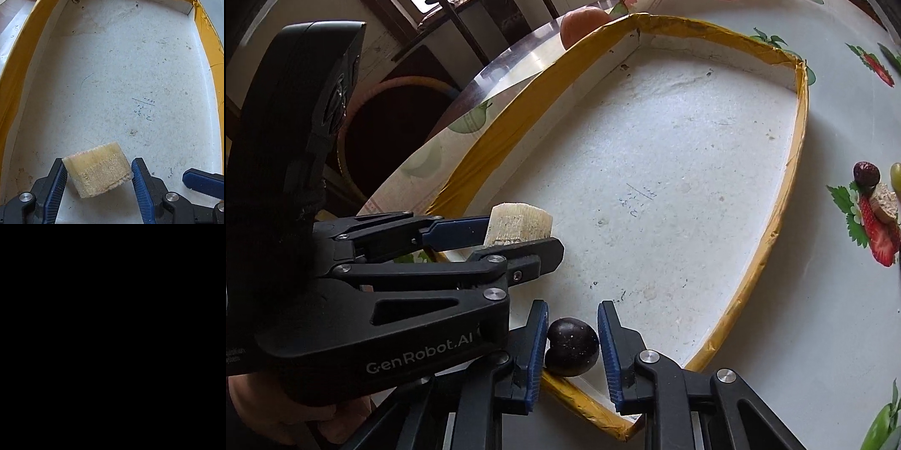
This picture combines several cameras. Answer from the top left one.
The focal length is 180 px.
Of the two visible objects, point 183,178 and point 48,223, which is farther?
point 183,178

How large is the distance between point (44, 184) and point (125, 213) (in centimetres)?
7.3

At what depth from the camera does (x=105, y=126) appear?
5.78 inches

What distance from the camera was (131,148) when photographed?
0.474 feet

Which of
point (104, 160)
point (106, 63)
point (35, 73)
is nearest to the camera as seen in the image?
point (104, 160)

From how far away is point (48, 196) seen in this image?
0.076m

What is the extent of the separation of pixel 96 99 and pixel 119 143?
0.043 metres

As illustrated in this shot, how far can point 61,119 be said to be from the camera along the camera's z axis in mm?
140

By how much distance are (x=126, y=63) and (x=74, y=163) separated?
0.115m

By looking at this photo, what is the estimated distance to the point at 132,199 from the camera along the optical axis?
12.9cm

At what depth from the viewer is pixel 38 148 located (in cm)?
12.8

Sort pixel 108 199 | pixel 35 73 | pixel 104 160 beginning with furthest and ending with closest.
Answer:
1. pixel 35 73
2. pixel 108 199
3. pixel 104 160

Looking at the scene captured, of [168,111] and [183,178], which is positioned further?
[168,111]

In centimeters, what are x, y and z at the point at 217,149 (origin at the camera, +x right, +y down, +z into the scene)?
(10.8, 3.7, 15.7)

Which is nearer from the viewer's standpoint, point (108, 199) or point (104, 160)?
point (104, 160)

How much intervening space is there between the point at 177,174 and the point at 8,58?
16.1cm

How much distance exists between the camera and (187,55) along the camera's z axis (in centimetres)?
20.3

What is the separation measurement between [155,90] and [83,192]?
4.60 inches

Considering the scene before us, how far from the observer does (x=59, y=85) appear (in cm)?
15.1

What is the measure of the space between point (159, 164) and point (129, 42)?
13.1 cm

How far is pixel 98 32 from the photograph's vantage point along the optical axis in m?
0.184

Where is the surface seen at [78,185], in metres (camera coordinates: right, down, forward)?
(-0.019, 0.043, 0.097)

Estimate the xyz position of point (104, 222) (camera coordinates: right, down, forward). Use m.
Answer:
(-0.005, 0.083, 0.118)
